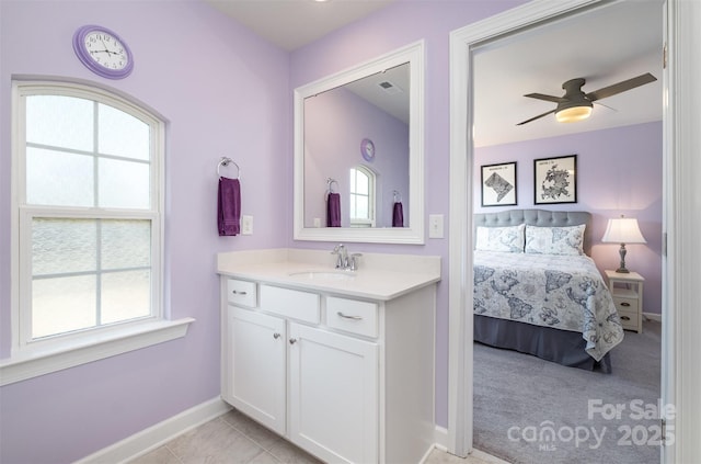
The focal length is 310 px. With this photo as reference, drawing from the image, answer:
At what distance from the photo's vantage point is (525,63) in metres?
2.54

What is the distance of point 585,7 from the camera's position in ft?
4.25

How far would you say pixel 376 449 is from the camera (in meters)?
1.24

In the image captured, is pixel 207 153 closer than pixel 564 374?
Yes

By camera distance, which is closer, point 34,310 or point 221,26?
point 34,310

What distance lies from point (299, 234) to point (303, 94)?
1.03 metres

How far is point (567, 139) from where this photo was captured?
4.35 meters

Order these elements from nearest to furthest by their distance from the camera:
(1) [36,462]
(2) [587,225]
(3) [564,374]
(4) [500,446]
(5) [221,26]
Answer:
(1) [36,462] → (4) [500,446] → (5) [221,26] → (3) [564,374] → (2) [587,225]

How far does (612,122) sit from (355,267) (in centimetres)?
417

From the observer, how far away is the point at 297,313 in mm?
1486

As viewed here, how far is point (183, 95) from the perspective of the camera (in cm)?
175

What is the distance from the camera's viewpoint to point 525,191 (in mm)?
4711

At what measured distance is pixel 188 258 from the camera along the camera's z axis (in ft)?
5.88

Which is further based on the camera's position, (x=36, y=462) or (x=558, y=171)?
(x=558, y=171)

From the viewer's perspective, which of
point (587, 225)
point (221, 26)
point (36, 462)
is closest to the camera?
point (36, 462)

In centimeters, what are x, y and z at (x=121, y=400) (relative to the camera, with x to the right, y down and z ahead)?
(-114, 84, 152)

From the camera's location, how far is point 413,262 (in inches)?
67.9

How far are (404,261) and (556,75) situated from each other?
2385mm

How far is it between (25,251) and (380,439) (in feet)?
5.47

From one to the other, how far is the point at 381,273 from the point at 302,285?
0.51 meters

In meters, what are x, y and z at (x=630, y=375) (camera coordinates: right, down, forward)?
(2.19, 1.12, 2.40)

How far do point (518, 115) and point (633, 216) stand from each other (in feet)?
6.66

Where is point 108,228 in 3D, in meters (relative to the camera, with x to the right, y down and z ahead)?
(-1.23, -0.02, 1.56)
